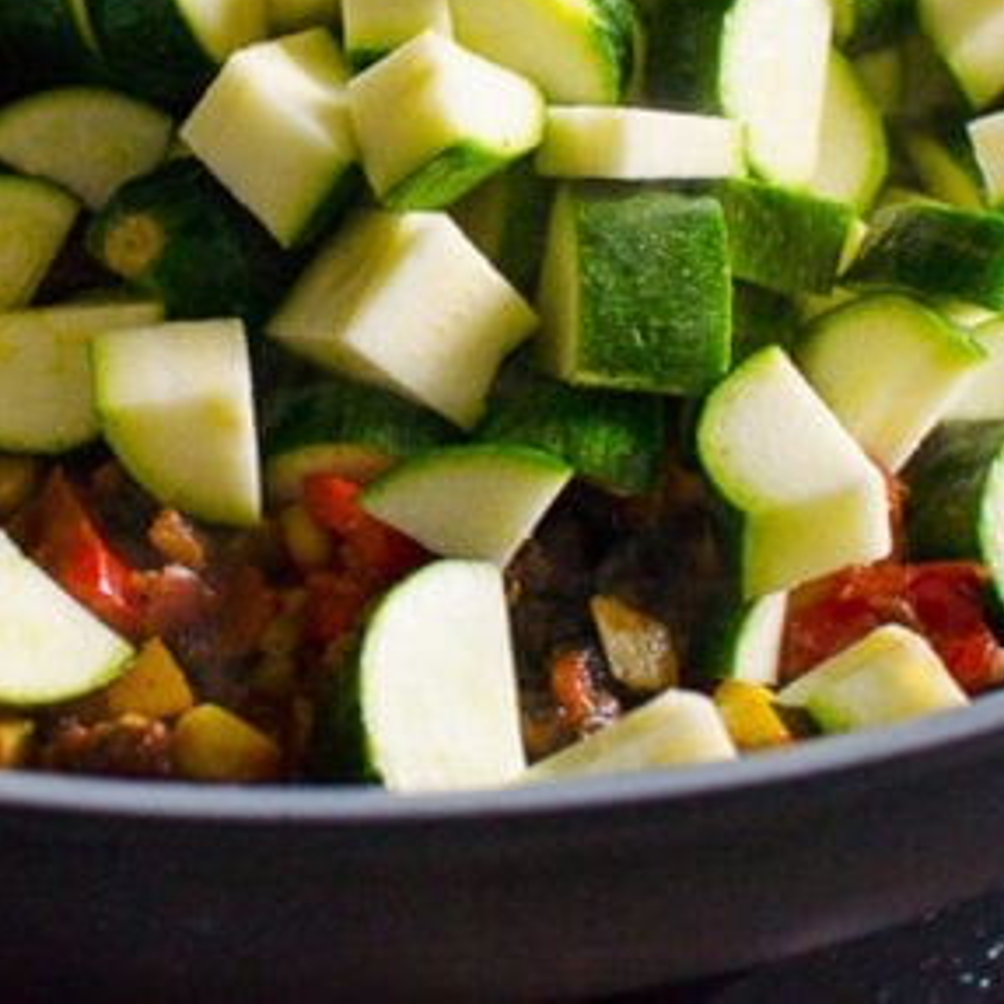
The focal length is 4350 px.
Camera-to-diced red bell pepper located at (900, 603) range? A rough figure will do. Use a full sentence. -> The estimated depth of the diced red bell pepper located at (900, 603) from the camera is 19 in.
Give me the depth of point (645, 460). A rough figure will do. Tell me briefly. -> Measured from the camera, point (645, 460) is 19 in away.
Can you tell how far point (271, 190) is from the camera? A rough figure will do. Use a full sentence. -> From the viewpoint of this photo, point (271, 190) is 19 in away.
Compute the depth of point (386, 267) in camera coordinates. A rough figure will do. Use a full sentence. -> The estimated depth of point (386, 267) from the camera is 19 in.
